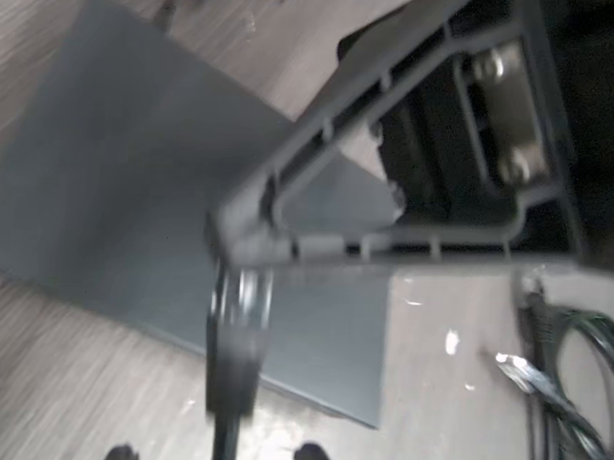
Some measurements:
How far off is the surface at [587, 100] from whoever took this picture? Give it in millimetres. Tell me briefly.
The depth of the surface at [587, 100] is 112 millimeters.
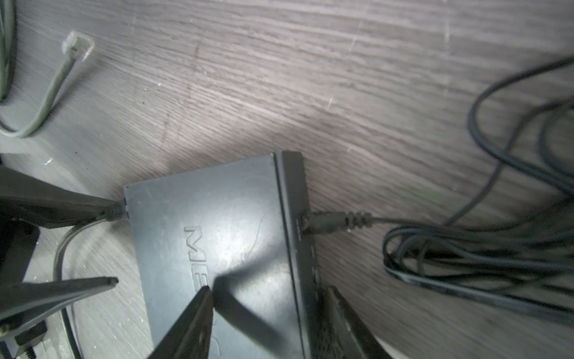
How far off is the surface at [382, 240] from whoever took this picture? Give it in millimetres. Tell me briefly.
The depth of the surface at [382, 240] is 84 millimeters.
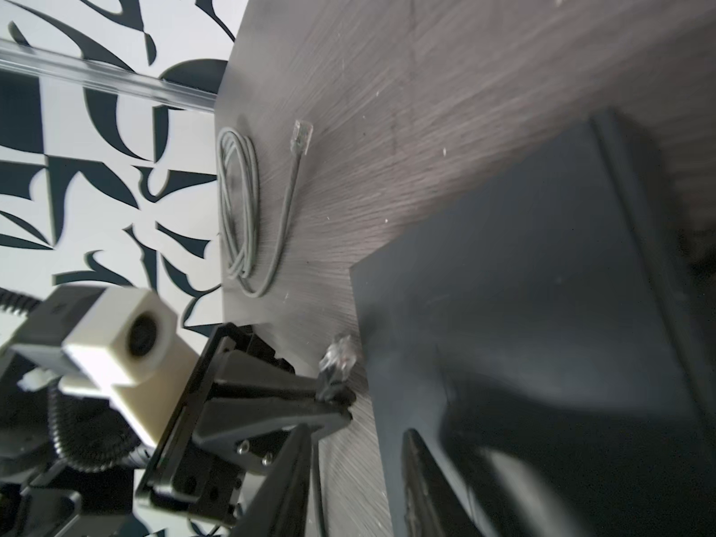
How far off is the surface at [568, 33] from whoever took this picture? Give it in millimetres. Tell me briefly.
The depth of the surface at [568, 33] is 84 millimeters.
